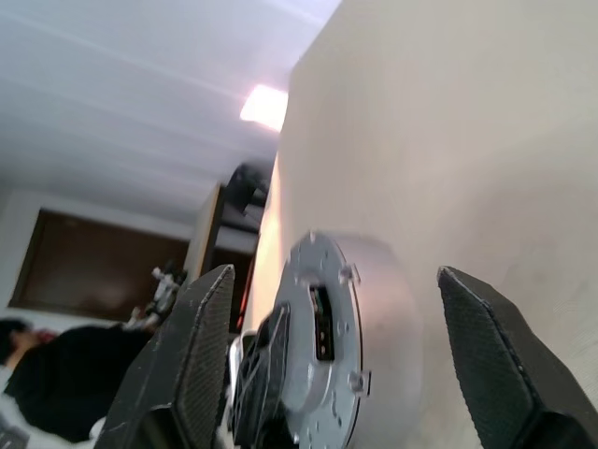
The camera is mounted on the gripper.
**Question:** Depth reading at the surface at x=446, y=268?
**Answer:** The surface at x=446, y=268 sits about 0.103 metres away.

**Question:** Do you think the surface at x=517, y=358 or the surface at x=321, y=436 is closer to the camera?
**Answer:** I'd say the surface at x=517, y=358.

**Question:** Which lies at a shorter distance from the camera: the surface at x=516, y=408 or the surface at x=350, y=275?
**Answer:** Closer: the surface at x=516, y=408

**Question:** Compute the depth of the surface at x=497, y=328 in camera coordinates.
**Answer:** 0.076 metres.

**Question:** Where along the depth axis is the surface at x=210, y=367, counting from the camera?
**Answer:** Approximately 0.077 metres.

